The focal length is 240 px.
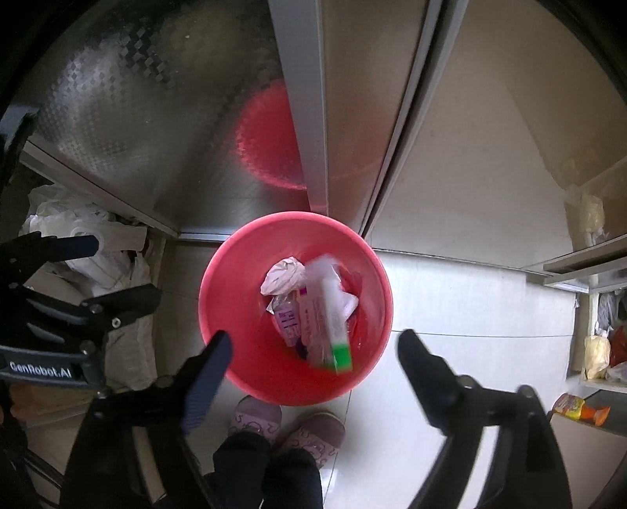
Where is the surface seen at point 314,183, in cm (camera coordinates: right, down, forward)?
(-0.1, -7.2, 19.8)

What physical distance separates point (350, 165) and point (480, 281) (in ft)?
1.50

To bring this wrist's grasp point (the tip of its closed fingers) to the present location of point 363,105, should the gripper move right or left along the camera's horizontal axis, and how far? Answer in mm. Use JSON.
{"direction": "right", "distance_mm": 27}

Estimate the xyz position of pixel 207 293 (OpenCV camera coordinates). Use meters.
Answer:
(-0.123, 0.030, 0.252)

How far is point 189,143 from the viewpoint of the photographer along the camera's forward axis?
0.519 feet

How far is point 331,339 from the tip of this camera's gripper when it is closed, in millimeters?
209

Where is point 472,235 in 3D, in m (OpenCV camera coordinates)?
(0.222, -0.045, 0.285)

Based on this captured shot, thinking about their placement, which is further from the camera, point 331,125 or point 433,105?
point 331,125

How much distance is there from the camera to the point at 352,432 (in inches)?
16.01

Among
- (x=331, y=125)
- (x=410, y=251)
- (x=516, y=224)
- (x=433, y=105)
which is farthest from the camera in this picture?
(x=410, y=251)

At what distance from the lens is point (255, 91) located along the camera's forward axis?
10.9 cm

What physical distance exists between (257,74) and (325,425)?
1.696ft

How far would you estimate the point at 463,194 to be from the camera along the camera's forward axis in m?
0.19

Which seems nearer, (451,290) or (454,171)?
(454,171)

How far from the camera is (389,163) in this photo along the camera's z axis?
16.9 centimetres

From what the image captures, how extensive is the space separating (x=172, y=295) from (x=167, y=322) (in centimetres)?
6.6

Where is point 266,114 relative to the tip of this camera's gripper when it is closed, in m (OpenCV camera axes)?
(-0.033, -0.135, 0.000)

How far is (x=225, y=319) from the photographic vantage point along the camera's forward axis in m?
0.29

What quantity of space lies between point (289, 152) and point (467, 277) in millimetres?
470

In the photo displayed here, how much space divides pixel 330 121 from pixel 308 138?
0.061ft

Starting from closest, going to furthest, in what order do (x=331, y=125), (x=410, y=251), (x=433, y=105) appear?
1. (x=433, y=105)
2. (x=331, y=125)
3. (x=410, y=251)

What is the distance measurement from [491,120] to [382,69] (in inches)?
2.88

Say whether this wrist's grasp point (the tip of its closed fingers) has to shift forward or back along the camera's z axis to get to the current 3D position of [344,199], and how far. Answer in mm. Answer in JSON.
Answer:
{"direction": "forward", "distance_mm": 114}

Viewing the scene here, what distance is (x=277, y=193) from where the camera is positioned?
250 millimetres

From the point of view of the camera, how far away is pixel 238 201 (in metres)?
0.28

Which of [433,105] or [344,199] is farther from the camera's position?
[344,199]

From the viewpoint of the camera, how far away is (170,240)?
0.47 meters
